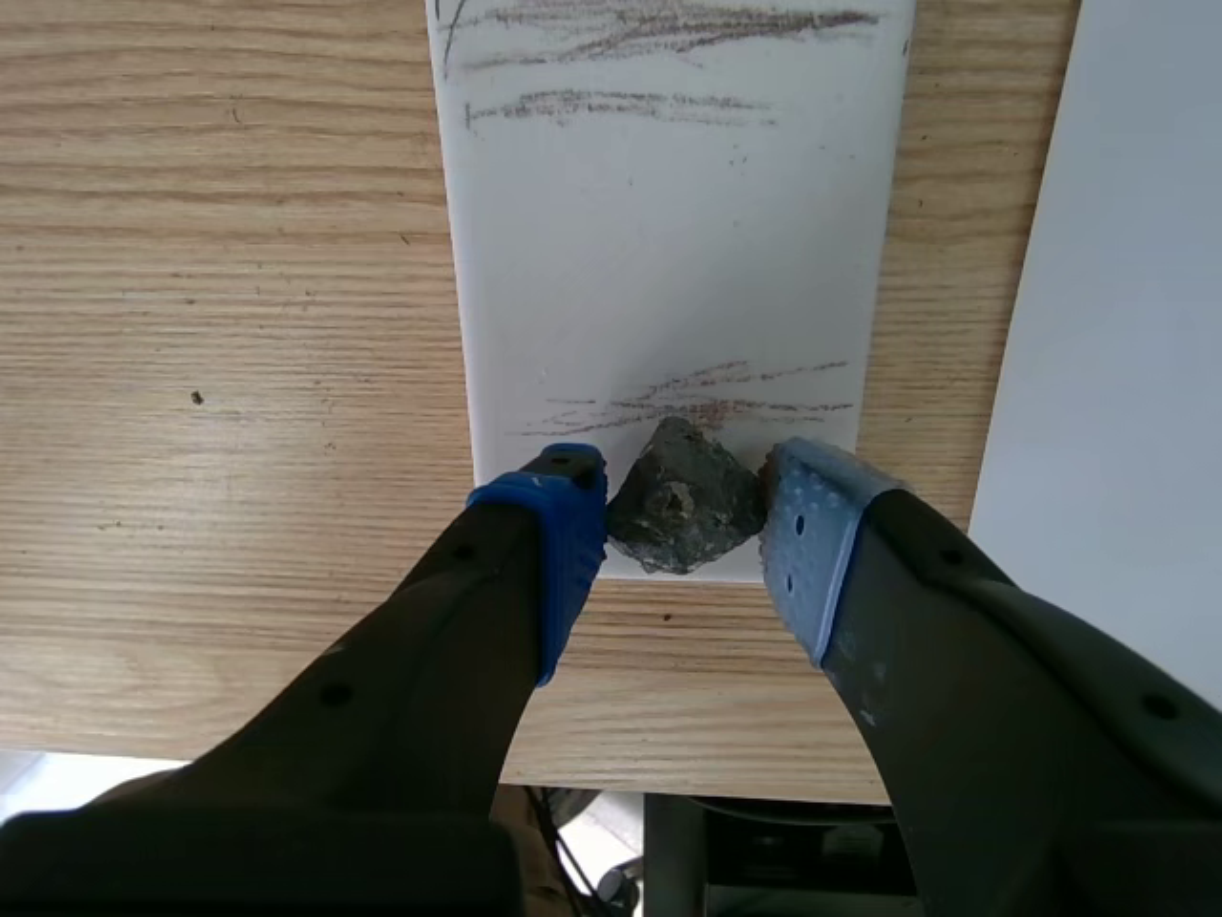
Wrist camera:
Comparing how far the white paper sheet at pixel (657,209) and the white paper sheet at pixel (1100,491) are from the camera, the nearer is the white paper sheet at pixel (657,209).
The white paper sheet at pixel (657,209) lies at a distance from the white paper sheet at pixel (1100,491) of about 9cm.
